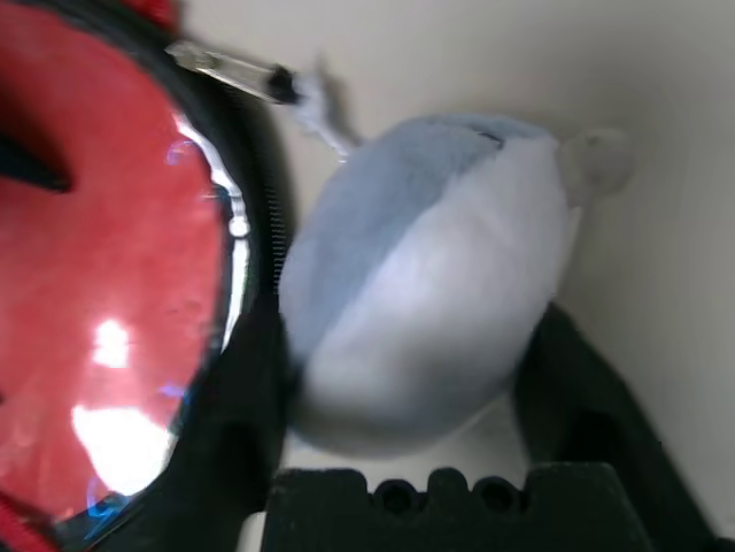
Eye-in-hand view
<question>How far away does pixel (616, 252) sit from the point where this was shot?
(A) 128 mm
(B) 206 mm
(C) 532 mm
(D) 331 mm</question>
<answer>A</answer>
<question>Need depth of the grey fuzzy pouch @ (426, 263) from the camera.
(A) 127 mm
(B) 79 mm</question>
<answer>B</answer>
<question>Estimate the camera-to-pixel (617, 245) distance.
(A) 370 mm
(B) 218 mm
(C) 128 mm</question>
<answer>C</answer>
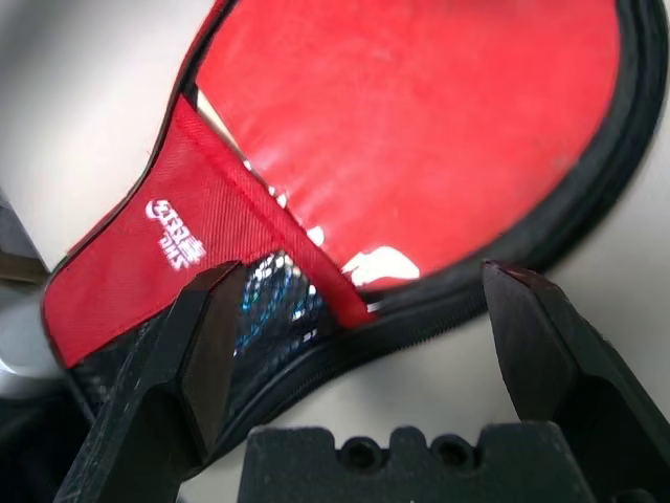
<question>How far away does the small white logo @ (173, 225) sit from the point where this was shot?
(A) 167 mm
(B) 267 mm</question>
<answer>A</answer>
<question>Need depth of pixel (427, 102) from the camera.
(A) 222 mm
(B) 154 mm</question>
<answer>B</answer>
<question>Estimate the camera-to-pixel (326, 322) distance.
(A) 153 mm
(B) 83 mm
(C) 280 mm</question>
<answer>A</answer>
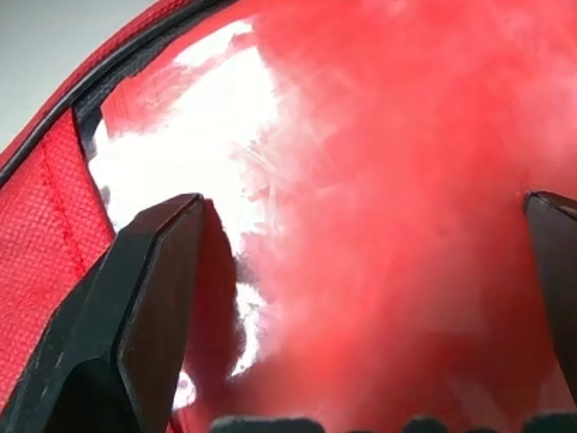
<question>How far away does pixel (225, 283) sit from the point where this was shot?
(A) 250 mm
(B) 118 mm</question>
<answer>B</answer>
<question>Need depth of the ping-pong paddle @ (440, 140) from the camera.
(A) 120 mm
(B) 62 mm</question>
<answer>A</answer>
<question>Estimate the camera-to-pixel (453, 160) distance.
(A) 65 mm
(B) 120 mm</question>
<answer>B</answer>
